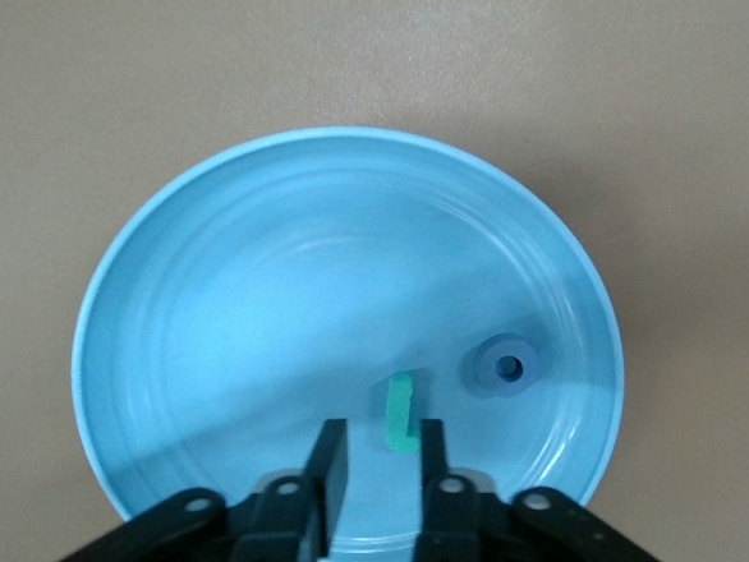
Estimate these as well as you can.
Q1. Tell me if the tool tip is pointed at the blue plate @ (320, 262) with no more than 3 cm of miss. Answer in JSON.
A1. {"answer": false}

